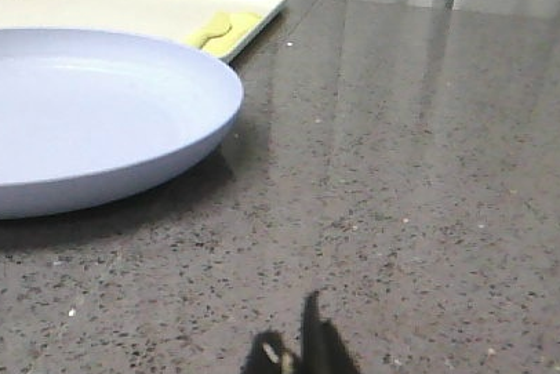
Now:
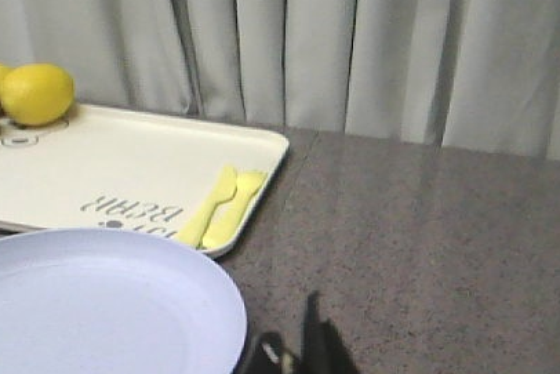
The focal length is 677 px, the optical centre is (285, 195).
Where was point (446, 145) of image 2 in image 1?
[456, 9]
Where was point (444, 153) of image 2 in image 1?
[455, 15]
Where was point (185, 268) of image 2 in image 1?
[176, 67]
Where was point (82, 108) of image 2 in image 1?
out of view
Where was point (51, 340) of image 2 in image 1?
[21, 122]
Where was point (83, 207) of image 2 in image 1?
hidden
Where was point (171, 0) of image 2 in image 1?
out of view
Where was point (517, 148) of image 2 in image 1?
[533, 11]
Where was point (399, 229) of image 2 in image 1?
[409, 63]
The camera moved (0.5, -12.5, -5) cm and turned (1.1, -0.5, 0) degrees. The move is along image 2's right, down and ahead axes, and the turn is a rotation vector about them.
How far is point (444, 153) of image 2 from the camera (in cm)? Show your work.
In image 1: (455, 15)
Lens distortion: small
Without the rotation = (455, 15) rotated by (-1.1, 0.5, 0) degrees = (460, 28)
Disparity in y = 28 − 153 = -125 px
Pixels from centre = 28 − 195 = -167 px
Depth = (focal length × move down − pixels from centre × move ahead) / disparity = (677 × (-12.5) − (-167) × (-5)) / (-125) = (-8462.5 − 835) / (-125) = -9297.5 / (-125) = 74.4 cm
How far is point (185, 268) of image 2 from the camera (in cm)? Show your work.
In image 1: (176, 67)
Lens distortion: small
Without the rotation = (176, 67) rotated by (-1.1, 0.5, 0) degrees = (182, 81)
Disparity in y = 81 − 268 = -187 px
Pixels from centre = 81 − 195 = -114 px
Depth = (focal length × move down − pixels from centre × move ahead) / disparity = (677 × (-12.5) − (-114) × (-5)) / (-187) = (-8462.5 − 570) / (-187) = -9032.5 / (-187) = 48.3 cm
